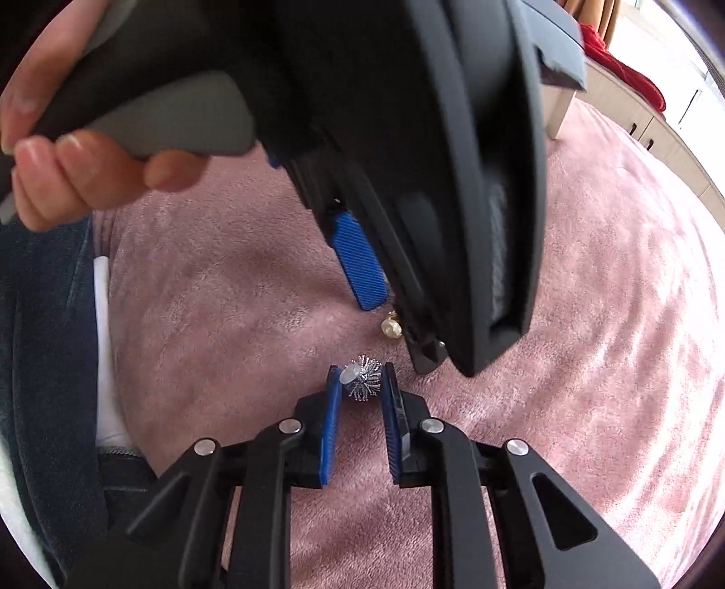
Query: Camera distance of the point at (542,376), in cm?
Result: About 12.1 centimeters
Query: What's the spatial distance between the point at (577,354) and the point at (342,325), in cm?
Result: About 13.6 centimeters
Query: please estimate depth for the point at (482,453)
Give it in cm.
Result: About 7.0 centimeters
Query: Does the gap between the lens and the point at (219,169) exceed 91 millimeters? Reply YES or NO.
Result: YES
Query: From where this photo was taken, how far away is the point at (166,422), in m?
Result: About 0.112 meters
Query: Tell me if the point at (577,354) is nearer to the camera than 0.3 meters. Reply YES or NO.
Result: YES
